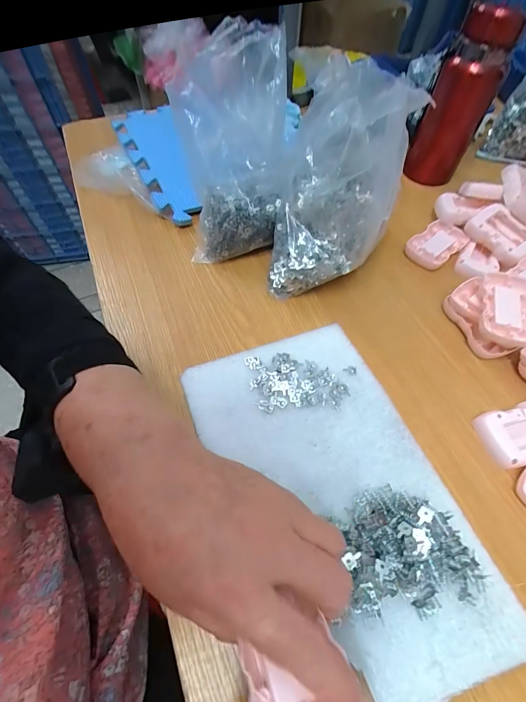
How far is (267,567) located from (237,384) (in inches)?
7.38

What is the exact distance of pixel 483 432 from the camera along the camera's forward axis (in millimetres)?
318

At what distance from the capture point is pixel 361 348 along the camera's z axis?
380 millimetres

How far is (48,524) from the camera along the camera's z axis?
25.6cm

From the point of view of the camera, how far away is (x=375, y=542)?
0.254 metres

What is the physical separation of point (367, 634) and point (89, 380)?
263mm

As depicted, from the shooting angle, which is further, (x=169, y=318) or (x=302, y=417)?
(x=169, y=318)

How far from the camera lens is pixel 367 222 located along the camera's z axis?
393 mm

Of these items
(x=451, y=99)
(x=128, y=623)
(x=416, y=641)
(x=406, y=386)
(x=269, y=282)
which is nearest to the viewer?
(x=416, y=641)

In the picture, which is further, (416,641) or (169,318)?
(169,318)

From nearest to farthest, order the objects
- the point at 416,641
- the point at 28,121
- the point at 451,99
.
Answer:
the point at 416,641, the point at 451,99, the point at 28,121

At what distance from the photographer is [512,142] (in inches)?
22.66

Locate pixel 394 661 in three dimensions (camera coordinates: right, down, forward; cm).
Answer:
(9.2, 21.8, 22.9)

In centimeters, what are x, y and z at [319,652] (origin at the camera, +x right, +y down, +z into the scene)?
(2.6, 14.0, 15.2)

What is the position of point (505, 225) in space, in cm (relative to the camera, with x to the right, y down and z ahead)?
(32.9, -17.0, 44.3)

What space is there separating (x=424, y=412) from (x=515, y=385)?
4.36 inches

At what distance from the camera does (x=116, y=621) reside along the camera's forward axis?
0.936 ft

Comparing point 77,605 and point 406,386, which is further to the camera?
point 406,386

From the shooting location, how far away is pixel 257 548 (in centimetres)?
16.4

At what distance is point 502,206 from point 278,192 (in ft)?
0.997

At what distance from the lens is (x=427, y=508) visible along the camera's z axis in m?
0.267

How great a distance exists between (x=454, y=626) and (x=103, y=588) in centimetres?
28.2

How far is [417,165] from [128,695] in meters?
0.763
